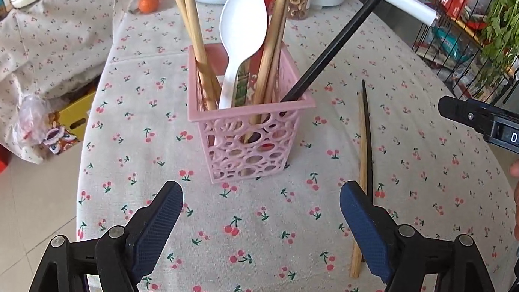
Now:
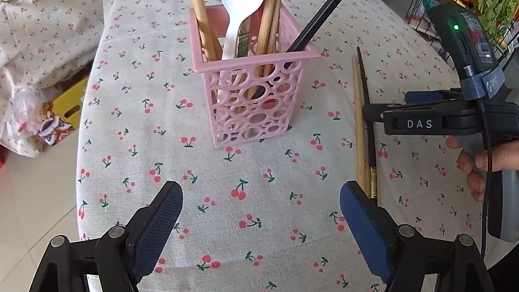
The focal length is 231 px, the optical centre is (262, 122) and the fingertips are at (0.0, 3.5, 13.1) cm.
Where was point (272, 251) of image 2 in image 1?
[261, 287]
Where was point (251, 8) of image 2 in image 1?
[250, 50]
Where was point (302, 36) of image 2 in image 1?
[300, 83]
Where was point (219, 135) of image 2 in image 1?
[215, 172]
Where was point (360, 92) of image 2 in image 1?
[362, 128]
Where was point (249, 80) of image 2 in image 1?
[244, 127]
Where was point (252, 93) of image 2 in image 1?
[248, 137]
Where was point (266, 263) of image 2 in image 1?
out of view
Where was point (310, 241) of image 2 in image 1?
[298, 278]
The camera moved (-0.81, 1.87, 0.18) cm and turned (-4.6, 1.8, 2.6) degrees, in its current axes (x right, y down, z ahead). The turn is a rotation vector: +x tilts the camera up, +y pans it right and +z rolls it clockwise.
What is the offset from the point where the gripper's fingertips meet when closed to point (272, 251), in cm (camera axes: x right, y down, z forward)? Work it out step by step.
Match in image 1: (261, 287)
Lens distortion: too large to triangulate
Depth ≈ 15.7 cm
Right of the camera ≈ 0.8 cm
Down from the camera ≈ 9.9 cm
From the fingertips = (right, down, depth) − fingertips = (0.8, 9.9, 15.7) − (0.0, 3.5, 13.1) = (0.8, 6.4, 2.6) cm
Between the fingers? no
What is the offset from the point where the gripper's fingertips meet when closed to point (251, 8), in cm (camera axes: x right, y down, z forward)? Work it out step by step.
Match in image 1: (250, 50)
Lens distortion: too large to triangulate
Depth ≈ 15.1 cm
Right of the camera ≈ -0.8 cm
Down from the camera ≈ -8.2 cm
From the fingertips = (right, down, depth) − fingertips = (-0.8, -8.2, 15.1) − (0.0, 3.5, 13.1) = (-0.8, -11.7, 2.0) cm
Between the fingers? no
